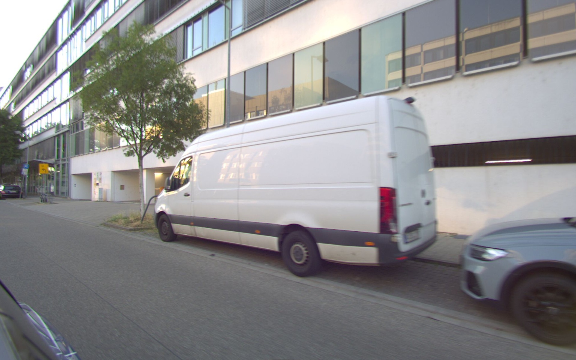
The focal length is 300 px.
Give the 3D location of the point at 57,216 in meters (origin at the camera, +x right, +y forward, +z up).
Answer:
(-10.60, 14.04, -1.71)

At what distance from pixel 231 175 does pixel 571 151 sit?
1127 cm

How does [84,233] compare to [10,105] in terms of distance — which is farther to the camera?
[10,105]

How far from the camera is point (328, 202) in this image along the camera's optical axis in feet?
13.8

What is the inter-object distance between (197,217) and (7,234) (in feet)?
23.4

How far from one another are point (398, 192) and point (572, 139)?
688cm

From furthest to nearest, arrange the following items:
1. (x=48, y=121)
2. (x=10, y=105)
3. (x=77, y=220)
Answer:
(x=10, y=105), (x=48, y=121), (x=77, y=220)

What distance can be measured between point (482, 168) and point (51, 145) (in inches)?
1667

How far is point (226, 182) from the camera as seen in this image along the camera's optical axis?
5781 mm

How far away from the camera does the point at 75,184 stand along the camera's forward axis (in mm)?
30671

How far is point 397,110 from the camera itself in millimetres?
3864

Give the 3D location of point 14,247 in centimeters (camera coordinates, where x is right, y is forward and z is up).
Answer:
(-642, 714, -160)

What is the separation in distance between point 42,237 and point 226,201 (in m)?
6.46

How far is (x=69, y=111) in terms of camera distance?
3076 centimetres

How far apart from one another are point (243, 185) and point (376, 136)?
2.57 meters

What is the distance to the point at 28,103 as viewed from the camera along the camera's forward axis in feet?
145

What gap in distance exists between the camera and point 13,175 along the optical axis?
52.7 meters

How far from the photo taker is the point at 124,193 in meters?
24.1

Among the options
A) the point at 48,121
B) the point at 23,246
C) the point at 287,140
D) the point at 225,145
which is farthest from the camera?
the point at 48,121

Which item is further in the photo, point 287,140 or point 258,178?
point 258,178

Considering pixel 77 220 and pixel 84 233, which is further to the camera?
pixel 77 220

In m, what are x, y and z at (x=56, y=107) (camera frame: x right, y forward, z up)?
(-25.50, 33.61, 7.84)

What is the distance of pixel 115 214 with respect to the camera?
13374mm
